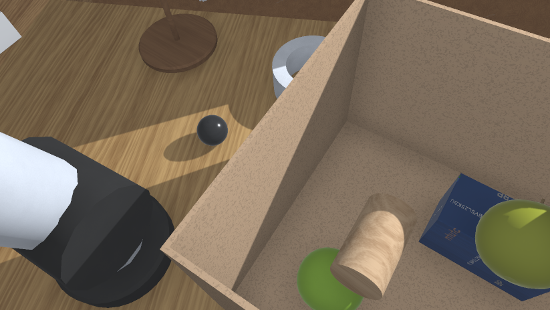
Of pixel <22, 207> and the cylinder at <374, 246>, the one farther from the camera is the cylinder at <374, 246>.
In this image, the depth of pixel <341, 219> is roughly 0.468 m.
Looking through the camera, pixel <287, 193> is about 0.437 m away.
